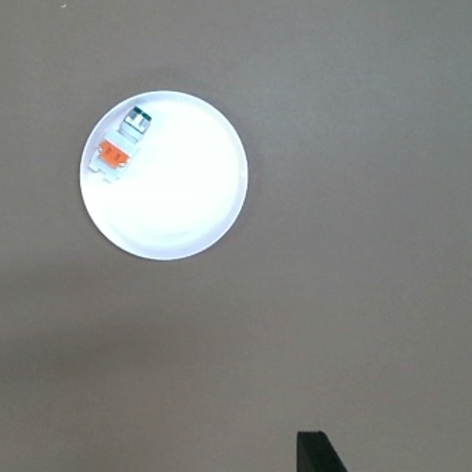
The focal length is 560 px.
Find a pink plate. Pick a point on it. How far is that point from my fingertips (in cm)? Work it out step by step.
Where the fingertips would meet: at (134, 444), depth: about 16.4 cm
Pink plate: at (190, 189), depth: about 62.5 cm
Ahead = object depth - fingertip depth = 62.5 - 16.4 = 46.1 cm
Right of the fingertips: about 3.3 cm
Down from the fingertips: about -11.9 cm
Distance = sqrt(ahead^2 + right^2 + down^2) = sqrt(46.1^2 + 3.3^2 + (-11.9)^2) = 47.7 cm
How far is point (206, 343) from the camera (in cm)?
64.9
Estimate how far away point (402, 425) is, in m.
0.66
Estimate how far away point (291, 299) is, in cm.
64.1
